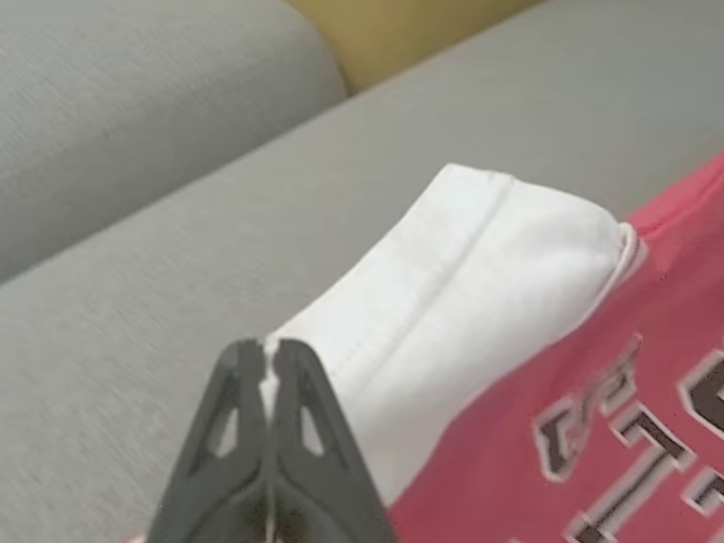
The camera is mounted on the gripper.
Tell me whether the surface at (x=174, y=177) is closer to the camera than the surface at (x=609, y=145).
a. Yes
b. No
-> b
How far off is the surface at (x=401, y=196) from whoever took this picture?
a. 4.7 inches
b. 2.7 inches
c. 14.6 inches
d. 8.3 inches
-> c
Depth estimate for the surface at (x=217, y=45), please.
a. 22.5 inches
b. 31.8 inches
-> a
